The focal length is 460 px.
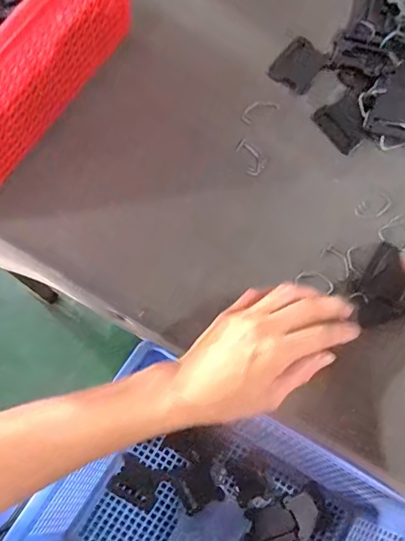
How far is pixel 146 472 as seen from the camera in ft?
1.515

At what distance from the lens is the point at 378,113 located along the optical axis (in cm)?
44.5

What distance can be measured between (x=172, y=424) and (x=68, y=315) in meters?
0.830

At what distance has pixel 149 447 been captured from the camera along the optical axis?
1.540 ft

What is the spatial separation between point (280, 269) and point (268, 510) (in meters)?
0.255

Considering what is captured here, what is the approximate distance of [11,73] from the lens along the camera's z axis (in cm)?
36.6

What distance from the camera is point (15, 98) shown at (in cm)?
38.7

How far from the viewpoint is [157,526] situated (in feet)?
1.458

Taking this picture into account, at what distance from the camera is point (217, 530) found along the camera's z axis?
0.442 m

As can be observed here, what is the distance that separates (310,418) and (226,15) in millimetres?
404

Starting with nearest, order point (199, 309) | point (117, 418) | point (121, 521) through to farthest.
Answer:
point (117, 418), point (199, 309), point (121, 521)

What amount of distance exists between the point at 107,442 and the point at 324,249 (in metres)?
0.246

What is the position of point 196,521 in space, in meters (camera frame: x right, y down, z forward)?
(-0.006, 0.268, 0.446)

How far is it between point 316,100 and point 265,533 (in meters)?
0.432

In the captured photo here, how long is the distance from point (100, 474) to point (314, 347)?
27.9 cm

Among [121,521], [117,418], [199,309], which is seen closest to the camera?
[117,418]

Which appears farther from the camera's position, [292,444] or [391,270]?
[292,444]

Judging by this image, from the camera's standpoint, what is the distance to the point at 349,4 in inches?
20.01

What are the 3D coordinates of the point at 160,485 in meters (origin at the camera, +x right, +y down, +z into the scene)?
(-0.045, 0.231, 0.458)

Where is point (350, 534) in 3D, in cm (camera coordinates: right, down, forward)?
(15.5, 27.7, 43.4)

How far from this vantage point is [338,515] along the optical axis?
17.84 inches

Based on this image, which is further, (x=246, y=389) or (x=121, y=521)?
(x=121, y=521)
